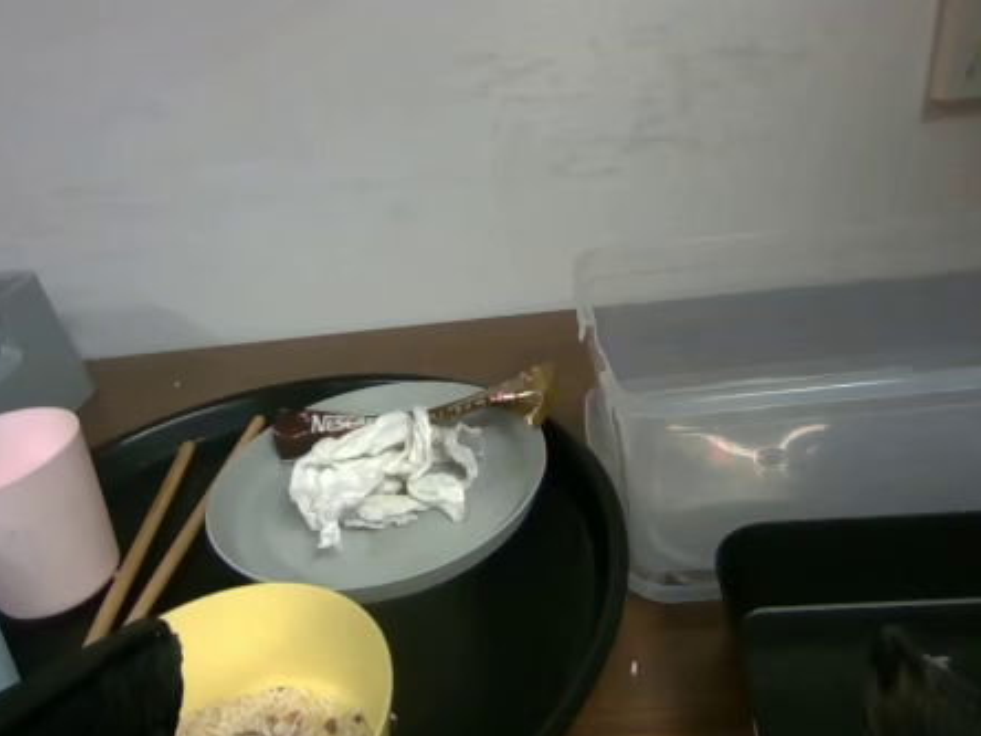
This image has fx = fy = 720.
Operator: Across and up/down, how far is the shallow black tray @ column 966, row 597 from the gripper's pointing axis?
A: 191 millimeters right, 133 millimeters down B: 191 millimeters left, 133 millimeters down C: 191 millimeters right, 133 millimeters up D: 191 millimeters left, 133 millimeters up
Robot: A
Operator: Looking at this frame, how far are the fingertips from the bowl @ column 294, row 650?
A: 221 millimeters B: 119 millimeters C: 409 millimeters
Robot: A
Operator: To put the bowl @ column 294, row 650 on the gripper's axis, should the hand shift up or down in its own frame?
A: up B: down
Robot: B
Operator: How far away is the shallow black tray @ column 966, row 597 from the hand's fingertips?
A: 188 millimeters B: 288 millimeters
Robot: B
